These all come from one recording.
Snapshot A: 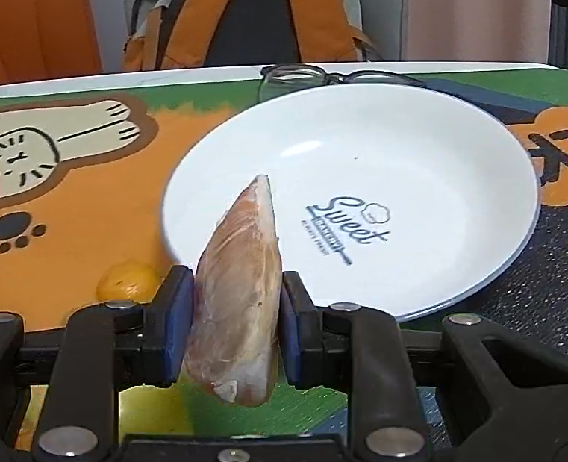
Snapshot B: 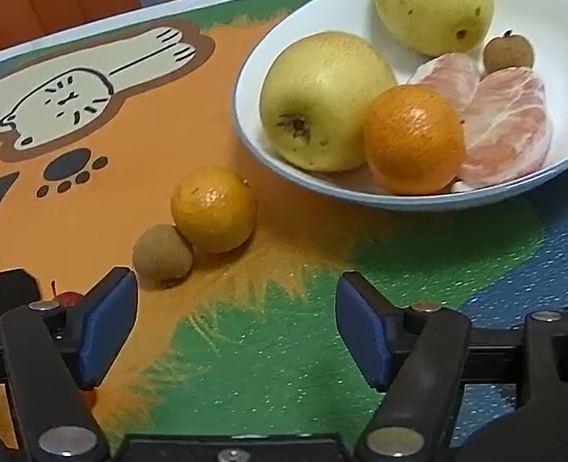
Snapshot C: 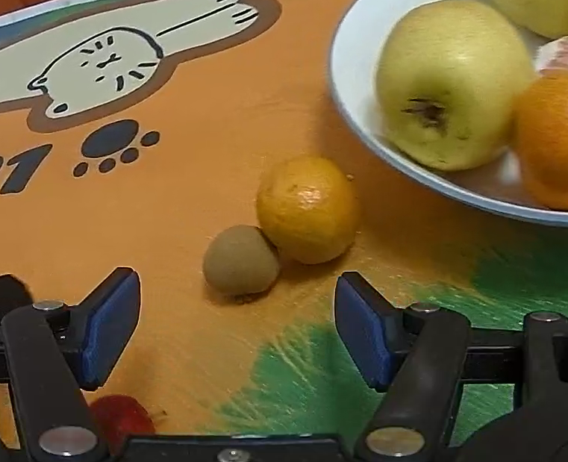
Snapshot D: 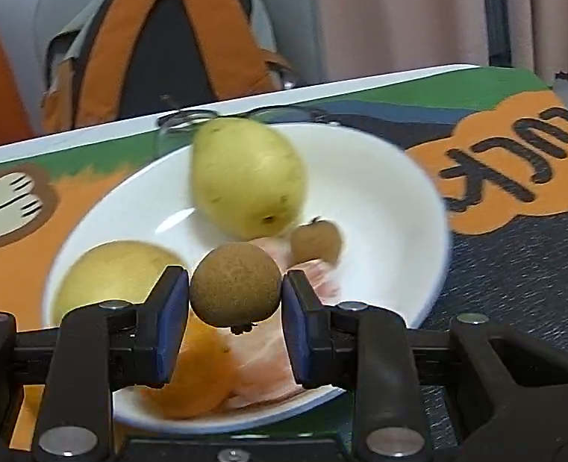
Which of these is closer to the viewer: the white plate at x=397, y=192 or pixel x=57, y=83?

Looks like the white plate at x=397, y=192.

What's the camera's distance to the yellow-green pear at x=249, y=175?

Roughly 28.6 centimetres.

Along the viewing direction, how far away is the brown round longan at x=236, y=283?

Depth: 13.9 centimetres.

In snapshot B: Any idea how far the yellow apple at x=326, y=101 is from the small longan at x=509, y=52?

Best guess: 11.2 centimetres.

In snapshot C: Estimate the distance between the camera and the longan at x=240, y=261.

That's 19.8 centimetres.

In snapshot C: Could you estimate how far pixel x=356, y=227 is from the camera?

It's roughly 19.8 centimetres from the lens.

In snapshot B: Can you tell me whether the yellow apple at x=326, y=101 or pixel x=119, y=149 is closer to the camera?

Pretty sure it's the yellow apple at x=326, y=101.

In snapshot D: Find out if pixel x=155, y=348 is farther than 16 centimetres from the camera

no

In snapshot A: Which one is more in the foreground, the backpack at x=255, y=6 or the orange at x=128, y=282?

It looks like the orange is nearer.

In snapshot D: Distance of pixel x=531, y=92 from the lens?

Depth: 37.3 centimetres.

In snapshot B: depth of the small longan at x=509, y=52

Close to 25.1 centimetres.

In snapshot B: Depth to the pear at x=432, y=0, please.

I'd say 26.2 centimetres.

